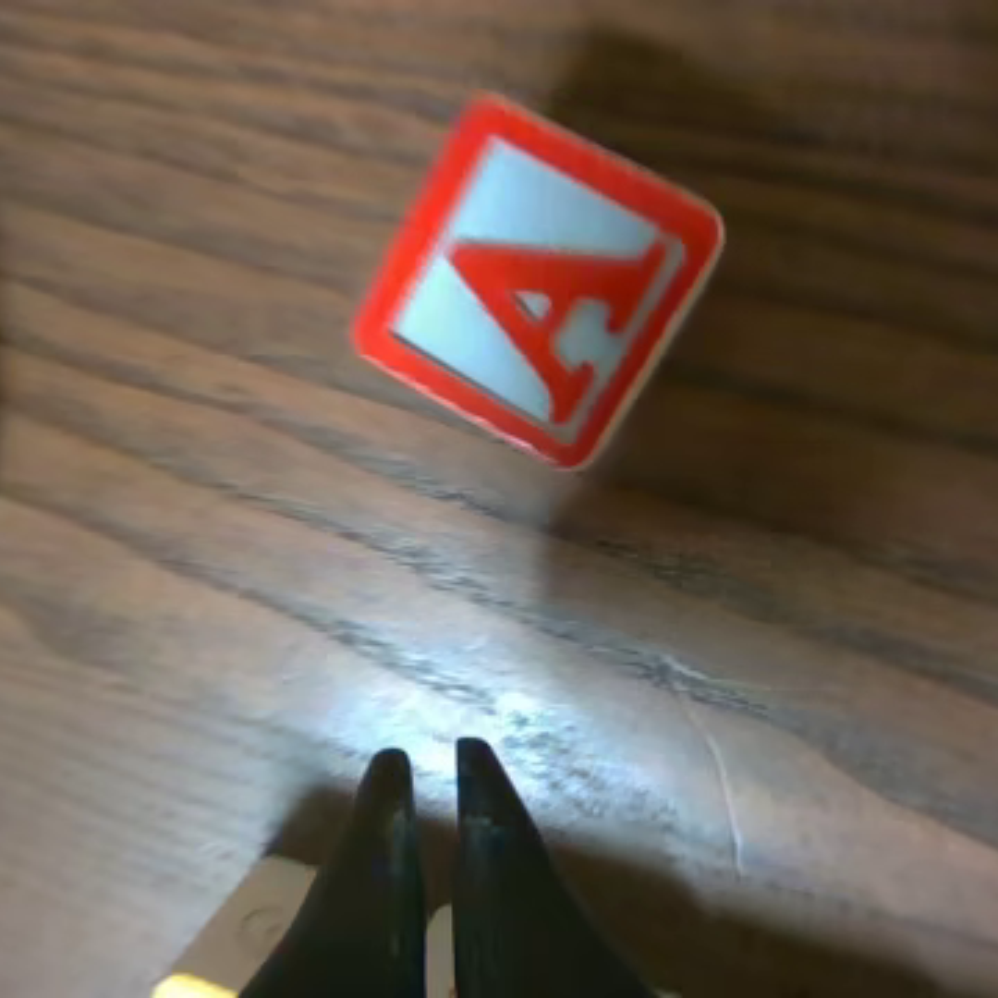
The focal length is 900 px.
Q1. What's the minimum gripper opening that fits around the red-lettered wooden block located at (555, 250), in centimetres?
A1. 2.9

